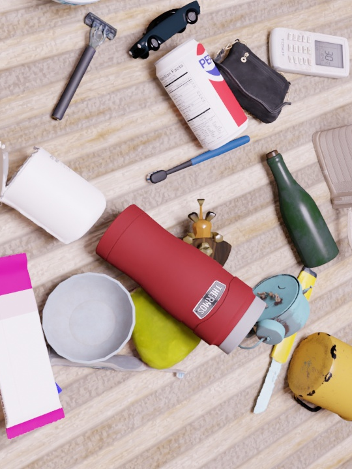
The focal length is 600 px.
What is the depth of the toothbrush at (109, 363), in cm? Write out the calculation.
Edge pixels: (49, 358), (184, 371)
True span across the view ≈ 16.9 cm
Span in the image = sqrt((184 - 49)^2 + (371 - 358)^2) = 136 px
Depth = focal length * true span / span in the image = 600 * 16.9 / 136 = 74.6 cm
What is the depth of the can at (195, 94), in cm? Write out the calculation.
Edge pixels: (173, 49), (230, 141)
True span across the view ≈ 14.1 cm
Span in the image = sqrt((230 - 173)^2 + (141 - 49)^2) = 108 px
Depth = focal length * true span / span in the image = 600 * 14.1 / 108 = 78.3 cm
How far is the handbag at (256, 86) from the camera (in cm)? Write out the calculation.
Edge pixels: (218, 52), (281, 109)
True span across the view ≈ 11.7 cm
Span in the image = sqrt((281 - 218)^2 + (109 - 52)^2) = 85 px
Depth = focal length * true span / span in the image = 600 * 11.7 / 85 = 82.6 cm
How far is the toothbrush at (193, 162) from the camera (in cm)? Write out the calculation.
Edge pixels: (147, 180), (250, 139)
True span across the view ≈ 14.9 cm
Span in the image = sqrt((250 - 147)^2 + (180 - 139)^2) = 111 px
Depth = focal length * true span / span in the image = 600 * 14.9 / 111 = 80.5 cm
